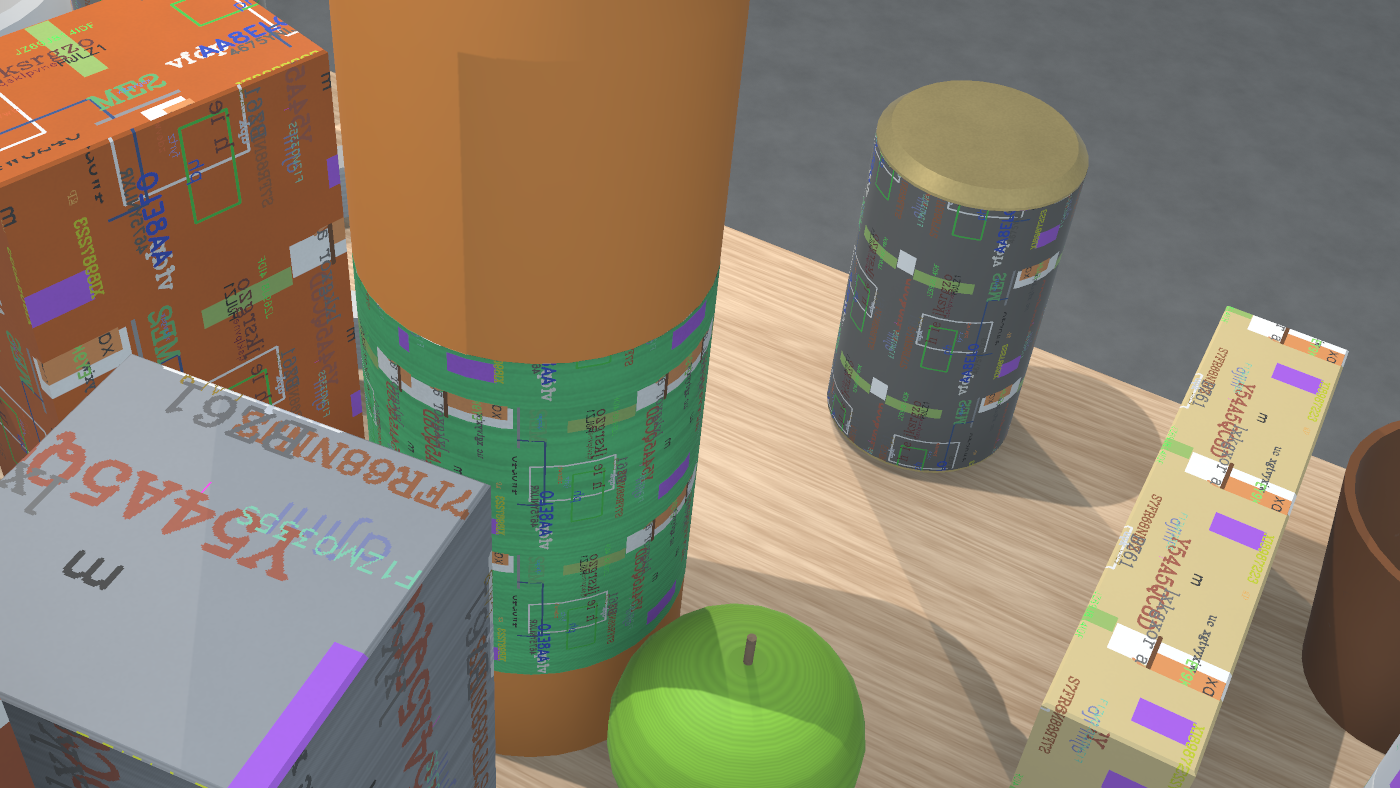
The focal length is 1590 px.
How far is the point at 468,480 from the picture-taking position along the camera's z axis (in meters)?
0.266

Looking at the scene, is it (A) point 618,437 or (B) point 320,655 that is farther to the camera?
(A) point 618,437

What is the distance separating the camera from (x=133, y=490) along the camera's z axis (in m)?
0.259

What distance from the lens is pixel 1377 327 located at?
1953 millimetres

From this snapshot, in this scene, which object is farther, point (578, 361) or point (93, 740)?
point (578, 361)

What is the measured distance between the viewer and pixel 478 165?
0.315 m

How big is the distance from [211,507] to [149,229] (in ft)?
0.600

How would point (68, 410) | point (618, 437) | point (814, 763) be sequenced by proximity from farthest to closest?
point (68, 410)
point (814, 763)
point (618, 437)

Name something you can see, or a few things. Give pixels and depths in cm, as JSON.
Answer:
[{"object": "box", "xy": [1187, 568], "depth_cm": 40.7}]

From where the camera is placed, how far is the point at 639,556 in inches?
16.25

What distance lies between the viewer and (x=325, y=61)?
431 millimetres

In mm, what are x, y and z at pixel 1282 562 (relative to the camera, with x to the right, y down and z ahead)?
(196, 57, 535)

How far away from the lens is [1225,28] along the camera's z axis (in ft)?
8.041

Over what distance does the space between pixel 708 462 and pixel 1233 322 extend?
0.178 metres

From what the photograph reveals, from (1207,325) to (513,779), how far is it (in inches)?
64.32

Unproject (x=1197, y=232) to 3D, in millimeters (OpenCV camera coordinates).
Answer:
(647, -210, 2065)

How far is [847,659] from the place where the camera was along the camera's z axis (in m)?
0.492

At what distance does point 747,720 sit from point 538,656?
0.062 meters
